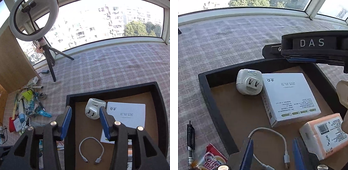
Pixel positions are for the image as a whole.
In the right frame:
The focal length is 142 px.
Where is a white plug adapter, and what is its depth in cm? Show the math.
Position in the image: (249, 84)
Edges: (235, 80), (263, 84)
Size in the image = sqrt((263 - 235)^2 + (84 - 80)^2) = 28 px
Actual size ≈ 5.8 cm
Depth = focal length * actual size / size in the image = 142 * 5.8 / 28 = 29.4 cm
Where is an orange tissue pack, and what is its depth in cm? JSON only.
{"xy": [326, 134], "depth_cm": 28.3}
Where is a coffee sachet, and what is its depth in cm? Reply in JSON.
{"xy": [211, 157], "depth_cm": 22.7}
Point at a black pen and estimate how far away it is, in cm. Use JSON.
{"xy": [190, 139], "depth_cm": 22.3}
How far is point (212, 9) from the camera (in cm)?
42.9
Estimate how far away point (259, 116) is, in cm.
30.5
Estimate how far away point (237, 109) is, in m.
0.296
